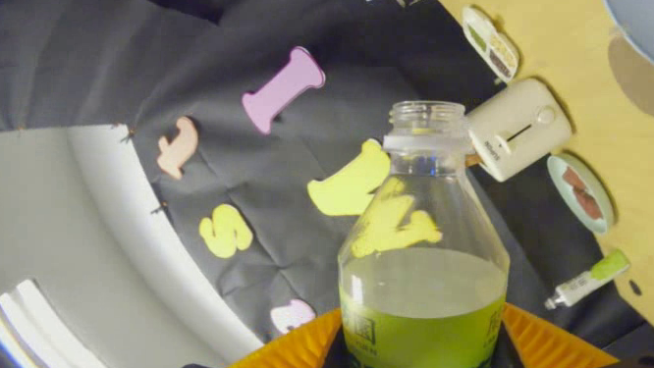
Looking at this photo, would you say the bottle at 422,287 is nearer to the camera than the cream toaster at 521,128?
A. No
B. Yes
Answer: B
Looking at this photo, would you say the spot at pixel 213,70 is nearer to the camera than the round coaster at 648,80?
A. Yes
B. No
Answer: B
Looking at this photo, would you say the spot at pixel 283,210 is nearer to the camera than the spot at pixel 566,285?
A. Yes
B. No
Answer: B
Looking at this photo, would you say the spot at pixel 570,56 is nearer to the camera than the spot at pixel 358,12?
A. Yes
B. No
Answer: A
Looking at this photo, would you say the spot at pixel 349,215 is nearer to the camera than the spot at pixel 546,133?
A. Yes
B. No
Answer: B
